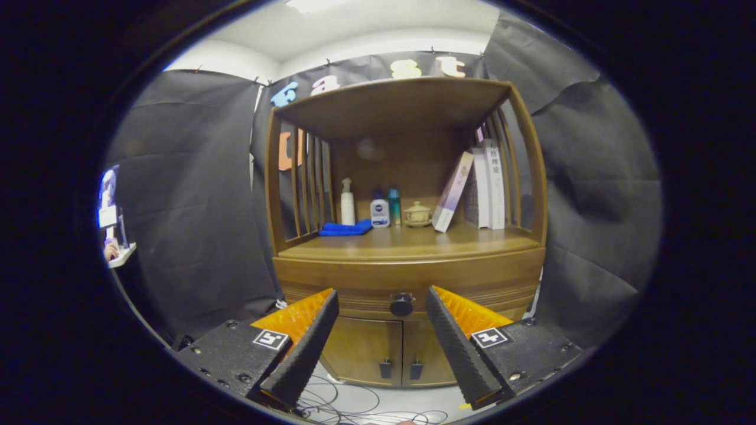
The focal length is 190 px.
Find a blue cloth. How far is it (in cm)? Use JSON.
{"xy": [332, 229], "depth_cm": 54.1}
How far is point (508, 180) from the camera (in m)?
0.389
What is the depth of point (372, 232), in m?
0.548
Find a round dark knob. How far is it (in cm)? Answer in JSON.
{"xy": [400, 307], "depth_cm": 26.3}
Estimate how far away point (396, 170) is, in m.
0.641
